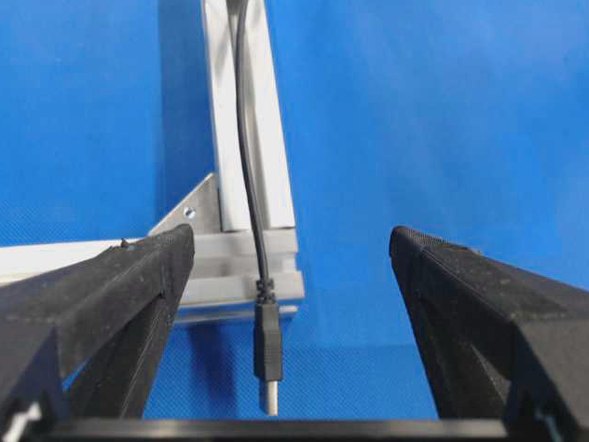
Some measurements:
So how far away from us is the plug @ (x=267, y=366) in this picture?
(A) 7.8 inches
(B) 3.7 inches
A
How much distance separates the camera from pixel (x=225, y=278)?
(A) 46.3 inches
(B) 14.9 inches
(C) 8.5 inches
(D) 26.2 inches
C
Pixel (x=541, y=147) is how far from pixel (x=94, y=300)?
(A) 17.0 inches
(B) 10.3 inches
B
Is pixel (x=549, y=326) farther from the camera than pixel (x=19, y=220)?
(A) No
(B) Yes
A
